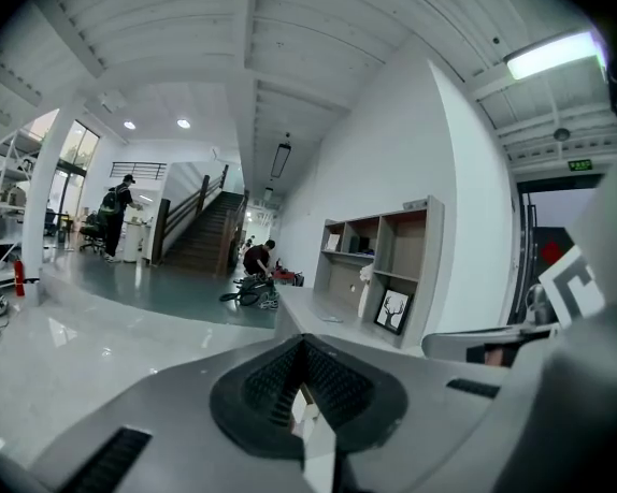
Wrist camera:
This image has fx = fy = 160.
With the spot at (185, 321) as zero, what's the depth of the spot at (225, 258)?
The depth of the spot at (225, 258) exceeds that of the spot at (185, 321) by 1.76 m.
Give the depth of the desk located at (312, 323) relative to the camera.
The picture puts the desk located at (312, 323) at a depth of 0.66 m.
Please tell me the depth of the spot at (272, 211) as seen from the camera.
The distance between the lens and the spot at (272, 211) is 4.36 m.
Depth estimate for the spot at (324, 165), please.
The picture puts the spot at (324, 165) at a depth of 2.12 m.
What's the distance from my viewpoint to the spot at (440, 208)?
From the viewpoint of this photo, the spot at (440, 208) is 0.57 m away.
